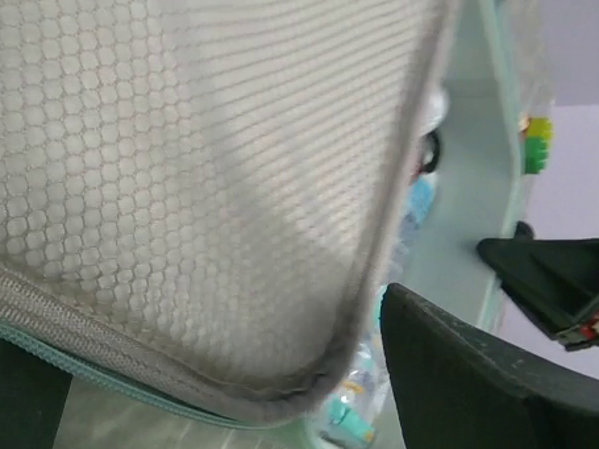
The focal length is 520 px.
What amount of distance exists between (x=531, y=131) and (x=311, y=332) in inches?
22.62

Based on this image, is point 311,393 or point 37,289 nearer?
point 37,289

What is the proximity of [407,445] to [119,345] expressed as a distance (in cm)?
7.2

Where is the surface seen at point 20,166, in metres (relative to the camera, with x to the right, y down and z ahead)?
(-0.056, -0.012, 0.099)

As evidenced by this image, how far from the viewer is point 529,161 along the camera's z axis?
2.065 feet

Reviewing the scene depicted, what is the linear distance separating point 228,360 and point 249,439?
180mm

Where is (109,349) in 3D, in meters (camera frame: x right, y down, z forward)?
(-0.041, 0.027, 0.109)

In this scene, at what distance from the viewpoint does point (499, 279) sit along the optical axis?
38.7 cm

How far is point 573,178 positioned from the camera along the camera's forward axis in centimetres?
87.6

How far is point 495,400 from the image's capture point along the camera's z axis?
0.266 feet

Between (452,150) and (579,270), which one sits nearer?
(579,270)

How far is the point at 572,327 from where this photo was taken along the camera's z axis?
0.354 metres

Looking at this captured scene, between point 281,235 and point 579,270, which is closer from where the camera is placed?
point 281,235

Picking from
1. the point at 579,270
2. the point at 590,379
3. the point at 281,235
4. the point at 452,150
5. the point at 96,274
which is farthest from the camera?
the point at 452,150

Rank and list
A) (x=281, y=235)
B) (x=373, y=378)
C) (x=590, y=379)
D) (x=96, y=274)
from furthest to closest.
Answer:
1. (x=373, y=378)
2. (x=281, y=235)
3. (x=96, y=274)
4. (x=590, y=379)

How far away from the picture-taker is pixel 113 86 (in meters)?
0.115

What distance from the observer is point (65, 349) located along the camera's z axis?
10.5 centimetres

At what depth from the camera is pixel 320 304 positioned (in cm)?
16.6

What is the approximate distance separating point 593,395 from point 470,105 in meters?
0.318

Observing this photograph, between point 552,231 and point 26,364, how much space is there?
883 mm

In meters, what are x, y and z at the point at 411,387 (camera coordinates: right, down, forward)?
(0.026, 0.038, 0.122)

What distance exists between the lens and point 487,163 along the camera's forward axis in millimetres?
405

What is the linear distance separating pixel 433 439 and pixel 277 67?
10.8 cm
